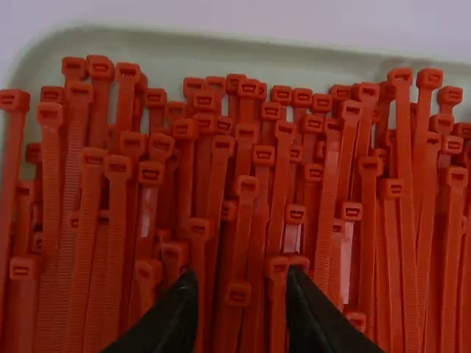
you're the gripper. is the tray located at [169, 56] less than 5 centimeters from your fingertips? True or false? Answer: False.
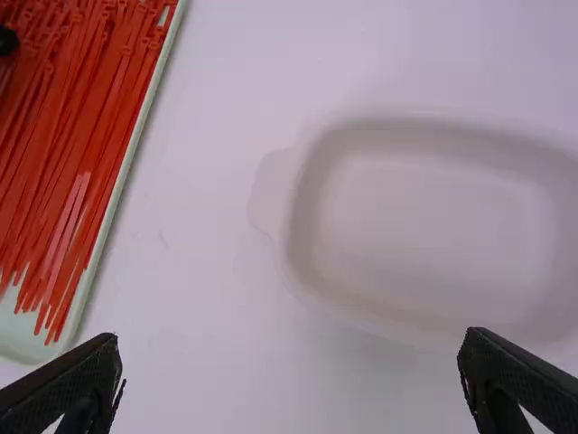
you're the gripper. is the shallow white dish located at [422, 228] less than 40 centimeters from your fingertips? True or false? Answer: True.
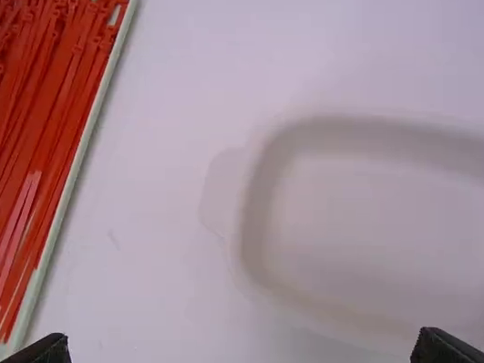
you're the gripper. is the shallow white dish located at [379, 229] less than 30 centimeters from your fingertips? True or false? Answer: True.
